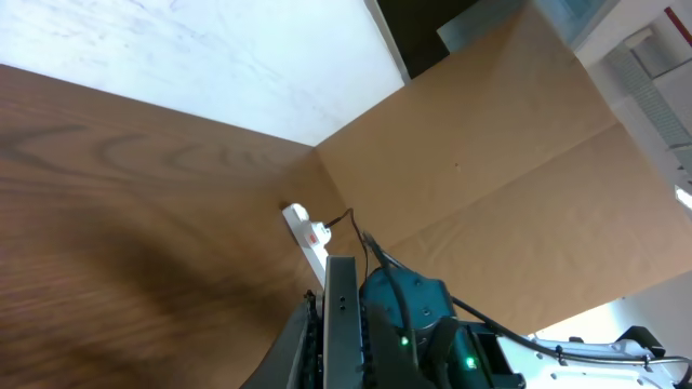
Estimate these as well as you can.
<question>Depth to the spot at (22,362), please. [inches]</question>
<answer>10.1 inches.</answer>
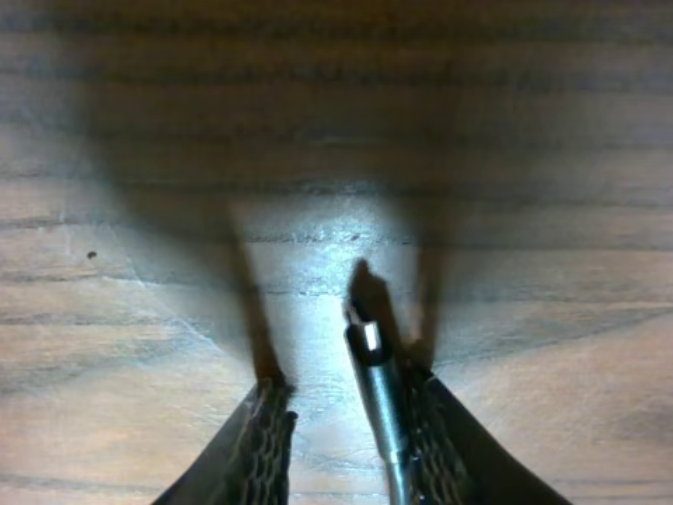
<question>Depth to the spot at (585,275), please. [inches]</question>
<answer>3.1 inches.</answer>
